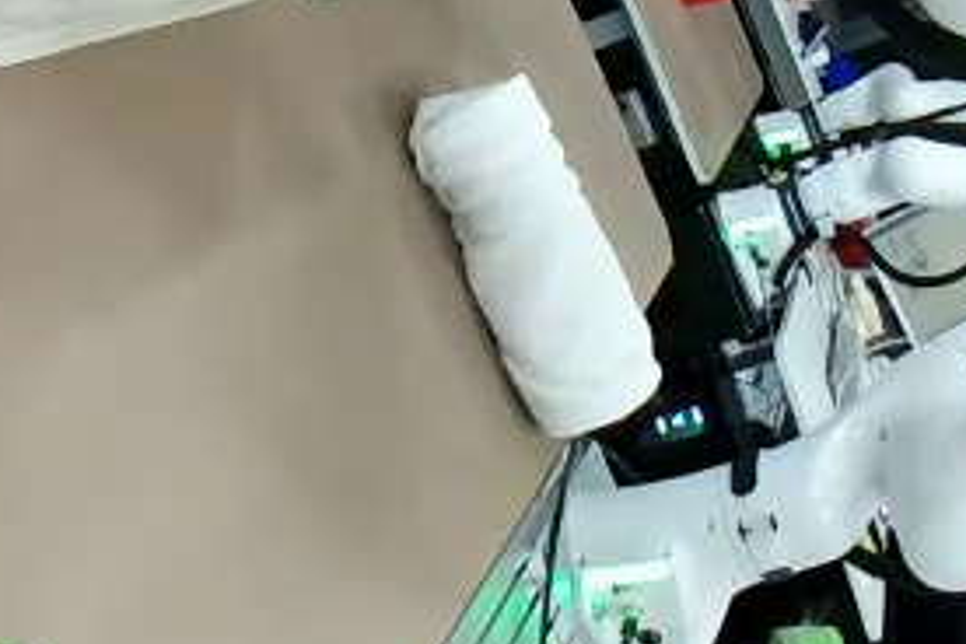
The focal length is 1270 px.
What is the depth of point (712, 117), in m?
2.157
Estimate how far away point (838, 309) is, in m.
2.492
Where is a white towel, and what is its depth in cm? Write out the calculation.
Position in the image: (547, 274)
Endpoints: (464, 93), (611, 422)
Size in the image = √((611 - 464)² + (422 - 93)²) = 360 px
True size ≈ 20.7 cm
Depth = focal length × true size / size in the image = 1270 × 20.7 / 360 = 73.0 cm
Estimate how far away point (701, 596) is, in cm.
105.4
